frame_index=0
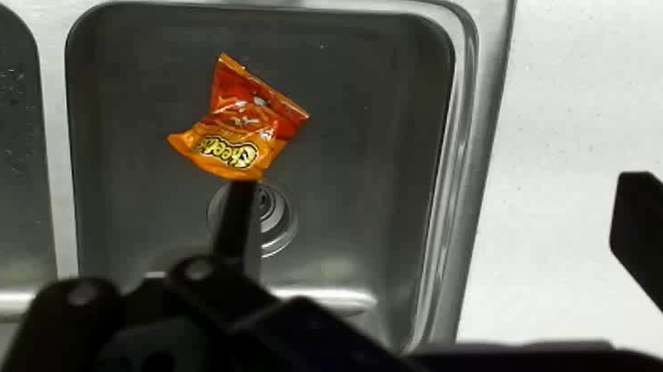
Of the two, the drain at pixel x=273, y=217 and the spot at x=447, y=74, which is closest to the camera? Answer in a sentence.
Weighing the drain at pixel x=273, y=217 against the spot at x=447, y=74 for camera distance, the nearer is the spot at x=447, y=74.
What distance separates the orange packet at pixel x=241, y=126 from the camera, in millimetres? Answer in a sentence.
The distance between the lens and the orange packet at pixel x=241, y=126 is 740 millimeters.
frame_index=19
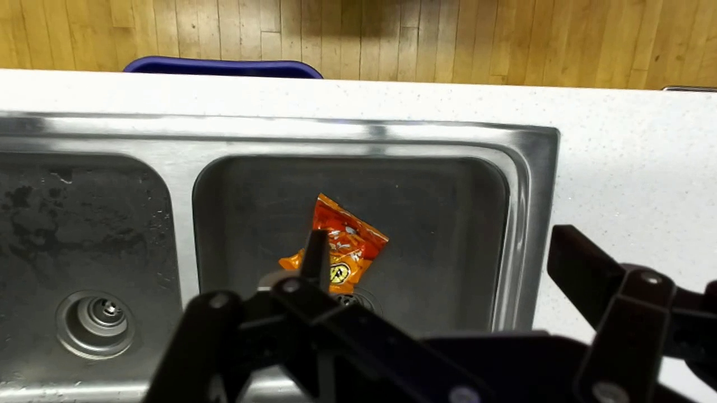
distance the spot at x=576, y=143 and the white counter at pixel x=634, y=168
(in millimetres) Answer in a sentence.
The distance separating the spot at x=576, y=143 and the white counter at pixel x=634, y=168 is roughly 80 millimeters.
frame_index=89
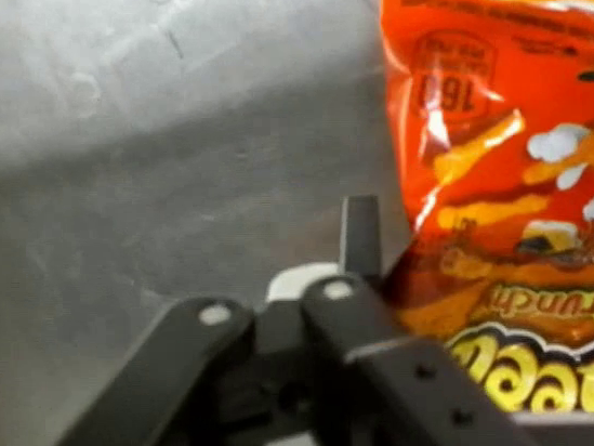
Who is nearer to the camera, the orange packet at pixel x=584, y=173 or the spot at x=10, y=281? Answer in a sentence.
Between the orange packet at pixel x=584, y=173 and the spot at x=10, y=281, the lens is nearest to the orange packet at pixel x=584, y=173.
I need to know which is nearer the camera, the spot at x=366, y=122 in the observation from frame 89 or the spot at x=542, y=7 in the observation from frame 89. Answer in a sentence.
Between the spot at x=366, y=122 in the observation from frame 89 and the spot at x=542, y=7 in the observation from frame 89, the one closer to the camera is the spot at x=542, y=7 in the observation from frame 89.
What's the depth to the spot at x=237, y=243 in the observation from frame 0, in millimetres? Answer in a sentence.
The range from the camera to the spot at x=237, y=243 in the observation from frame 0 is 127 millimeters.
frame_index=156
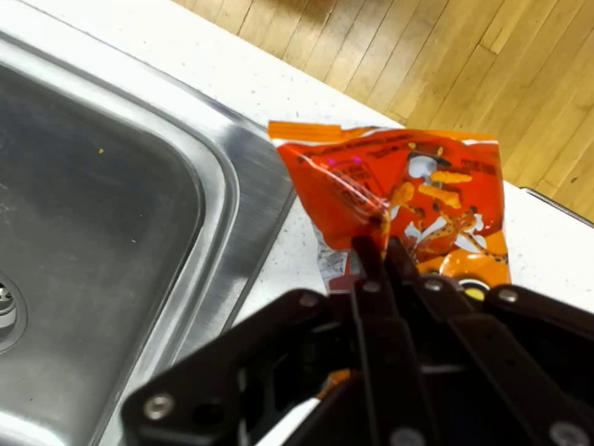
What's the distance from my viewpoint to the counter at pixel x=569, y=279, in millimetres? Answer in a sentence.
Along the camera's viewing axis, the counter at pixel x=569, y=279 is 343 millimeters out.
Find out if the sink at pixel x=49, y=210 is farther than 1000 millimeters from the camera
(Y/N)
N
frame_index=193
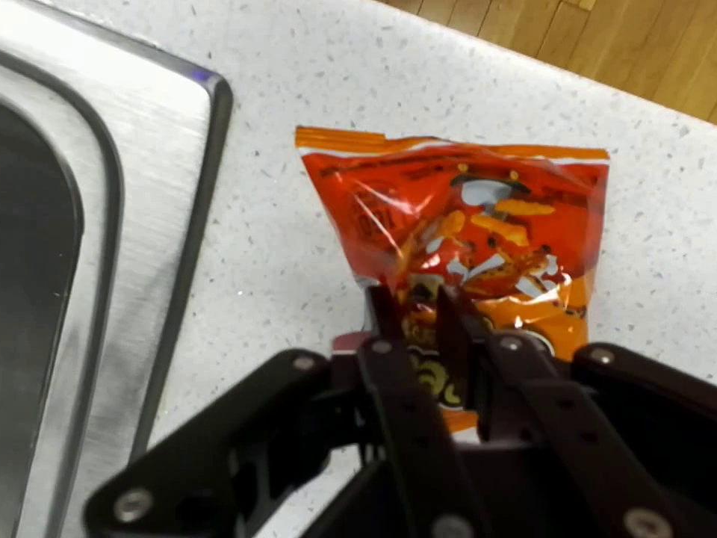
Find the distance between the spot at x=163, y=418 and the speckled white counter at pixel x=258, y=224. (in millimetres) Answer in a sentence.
The distance separating the spot at x=163, y=418 and the speckled white counter at pixel x=258, y=224 is roughly 105 millimeters.
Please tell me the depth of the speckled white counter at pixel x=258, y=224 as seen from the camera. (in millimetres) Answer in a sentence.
As far as I can tell, the speckled white counter at pixel x=258, y=224 is 222 millimeters from the camera.
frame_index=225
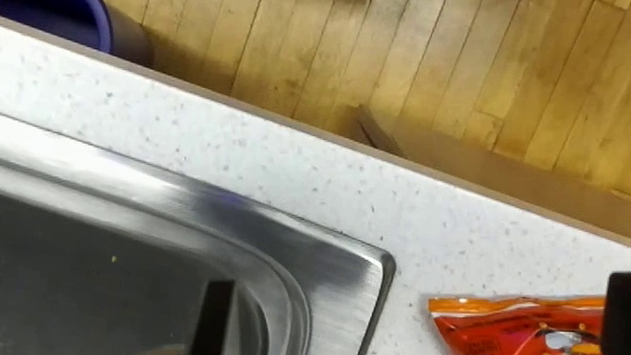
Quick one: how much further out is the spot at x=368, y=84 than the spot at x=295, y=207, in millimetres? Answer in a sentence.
The depth gap between the spot at x=295, y=207 and the farther spot at x=368, y=84 is 879 millimeters.
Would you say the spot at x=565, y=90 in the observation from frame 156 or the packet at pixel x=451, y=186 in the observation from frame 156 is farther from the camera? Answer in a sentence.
Comparing how far the spot at x=565, y=90 in the observation from frame 156 and the packet at pixel x=451, y=186 in the observation from frame 156 are from the camera, the farther is the spot at x=565, y=90 in the observation from frame 156.
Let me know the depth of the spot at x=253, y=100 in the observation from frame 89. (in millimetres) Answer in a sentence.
The spot at x=253, y=100 in the observation from frame 89 has a depth from the camera of 196 millimeters.
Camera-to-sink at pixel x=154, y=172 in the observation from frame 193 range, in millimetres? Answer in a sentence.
The camera sees the sink at pixel x=154, y=172 in the observation from frame 193 at a depth of 211 millimeters.
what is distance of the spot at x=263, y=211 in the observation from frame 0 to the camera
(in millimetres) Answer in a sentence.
The spot at x=263, y=211 in the observation from frame 0 lies at roughly 811 millimeters from the camera.
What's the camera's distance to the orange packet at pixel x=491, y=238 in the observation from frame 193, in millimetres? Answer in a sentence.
The distance between the lens and the orange packet at pixel x=491, y=238 in the observation from frame 193 is 175 millimeters.
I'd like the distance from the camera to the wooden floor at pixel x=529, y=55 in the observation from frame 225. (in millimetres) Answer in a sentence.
The depth of the wooden floor at pixel x=529, y=55 in the observation from frame 225 is 1222 millimeters.
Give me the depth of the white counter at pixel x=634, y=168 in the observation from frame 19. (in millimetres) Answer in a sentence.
The estimated depth of the white counter at pixel x=634, y=168 in the observation from frame 19 from the camera is 472 millimeters.
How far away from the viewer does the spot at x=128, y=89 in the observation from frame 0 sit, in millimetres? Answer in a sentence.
The camera sees the spot at x=128, y=89 in the observation from frame 0 at a depth of 702 millimeters.
